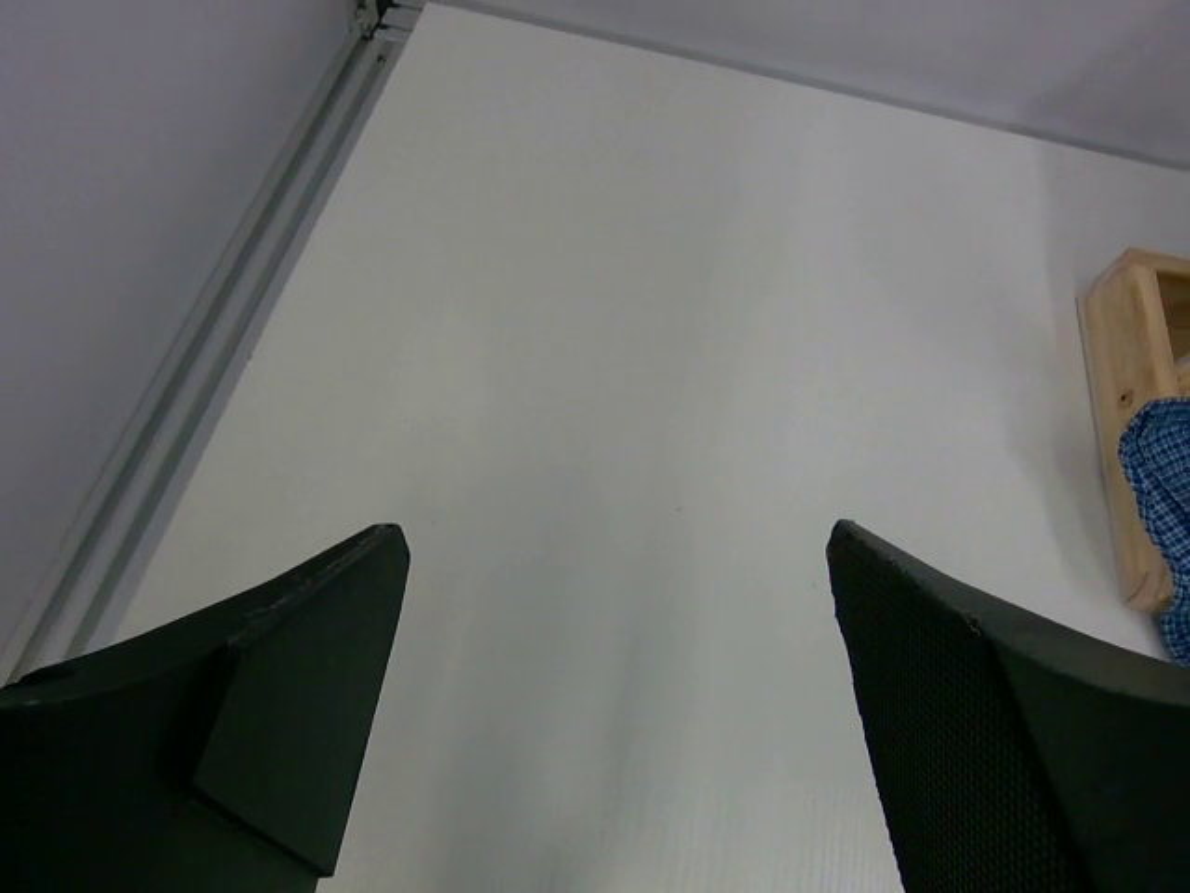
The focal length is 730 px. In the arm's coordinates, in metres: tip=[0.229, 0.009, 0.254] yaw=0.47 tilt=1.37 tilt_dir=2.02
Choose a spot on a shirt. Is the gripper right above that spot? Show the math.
Shirt: at (1163, 505)
Where the gripper would land: (556, 716)
Gap right in the image ≈ 0.317 m
Gap up in the image ≈ 0.106 m
Image right, in the arm's axes = (cos(yaw), sin(yaw)) = (cos(0.47), sin(0.47)) = (0.892, 0.453)
Image up, in the arm's axes = (-sin(yaw), cos(yaw)) = (-0.453, 0.892)
Move = gap right × image right + gap up × image up = 0.317 × (0.892, 0.453) + 0.106 × (-0.453, 0.892) = (0.235, 0.238) m
New position = tip + move = (0.229, 0.009) + (0.235, 0.238) = (0.464, 0.247) m
Distance to move = √(0.235² + 0.238²) = 0.334 m
Lined up (within 0.02 m)? 0.334 ≥ 0.02, so no
